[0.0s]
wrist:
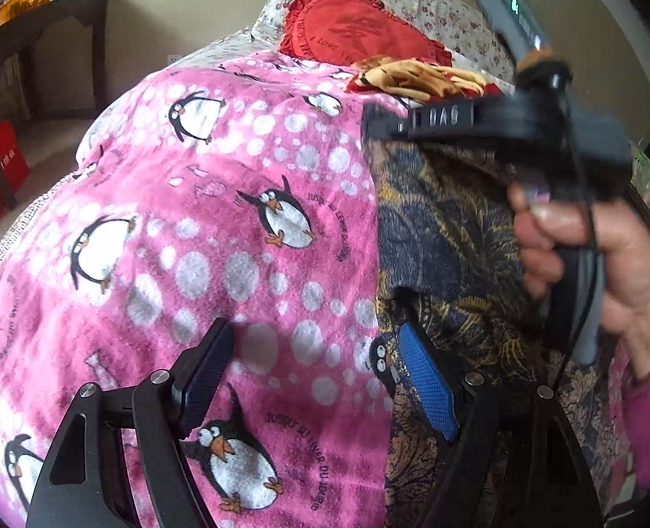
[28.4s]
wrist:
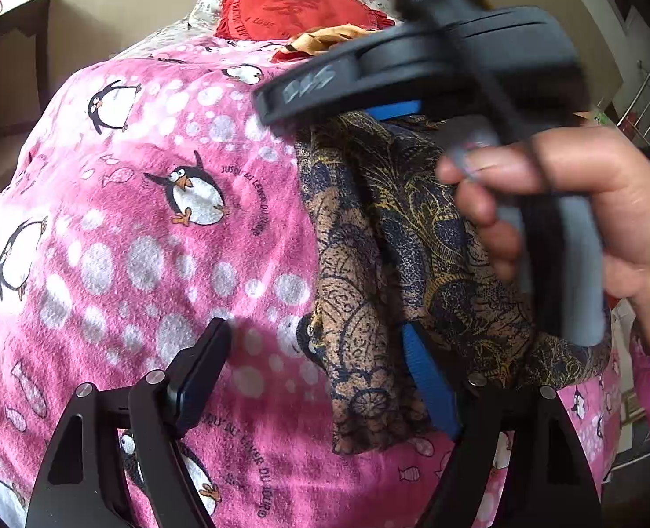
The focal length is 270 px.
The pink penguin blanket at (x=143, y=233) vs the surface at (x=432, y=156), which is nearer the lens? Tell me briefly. the pink penguin blanket at (x=143, y=233)
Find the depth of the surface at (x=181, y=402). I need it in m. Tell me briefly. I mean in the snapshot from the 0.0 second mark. Roughly 0.064 meters.
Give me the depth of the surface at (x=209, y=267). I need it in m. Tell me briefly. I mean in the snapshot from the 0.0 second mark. 0.121 meters from the camera.
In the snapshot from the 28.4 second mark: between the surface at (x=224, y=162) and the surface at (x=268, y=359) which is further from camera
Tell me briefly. The farther one is the surface at (x=224, y=162).
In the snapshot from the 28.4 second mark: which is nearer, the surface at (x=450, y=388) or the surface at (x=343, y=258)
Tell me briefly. I'd say the surface at (x=450, y=388).
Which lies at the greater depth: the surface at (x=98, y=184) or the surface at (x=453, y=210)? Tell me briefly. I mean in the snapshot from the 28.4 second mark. My answer is the surface at (x=453, y=210).
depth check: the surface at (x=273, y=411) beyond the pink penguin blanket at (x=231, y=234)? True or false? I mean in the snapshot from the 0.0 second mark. false
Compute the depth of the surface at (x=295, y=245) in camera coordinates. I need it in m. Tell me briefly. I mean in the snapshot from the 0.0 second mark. Somewhere near 0.150 meters.
